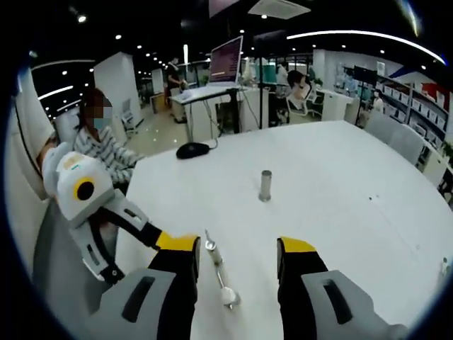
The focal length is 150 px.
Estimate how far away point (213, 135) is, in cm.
202.2
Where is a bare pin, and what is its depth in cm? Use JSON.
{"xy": [266, 185], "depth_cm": 27.7}
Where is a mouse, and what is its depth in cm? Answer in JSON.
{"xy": [190, 149], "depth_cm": 45.1}
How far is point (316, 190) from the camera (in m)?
0.309
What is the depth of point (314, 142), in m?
0.504
